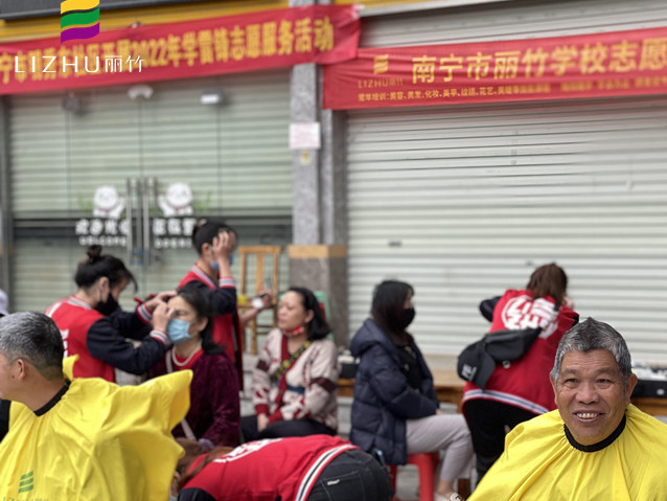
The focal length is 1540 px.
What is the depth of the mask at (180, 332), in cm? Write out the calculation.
Endpoints: (175, 317), (175, 344)
True span ~ 11.4 cm
Apparent span = 344 - 317 = 27 px
Distance from the camera = focal length * true span / apparent span = 1540 * 11.4 / 27 = 650.2 cm
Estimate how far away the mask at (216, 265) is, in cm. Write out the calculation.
Endpoints: (210, 263), (232, 263)
True span ~ 11.6 cm
Apparent span = 232 - 210 = 22 px
Distance from the camera = focal length * true span / apparent span = 1540 * 11.6 / 22 = 812.0 cm
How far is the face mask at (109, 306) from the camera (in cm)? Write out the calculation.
Endpoints: (101, 314), (116, 300)
True span ~ 8.1 cm
Apparent span = sqrt((116 - 101)**2 + (314 - 300)**2) = 21 px
Distance from the camera = focal length * true span / apparent span = 1540 * 8.1 / 21 = 594.0 cm
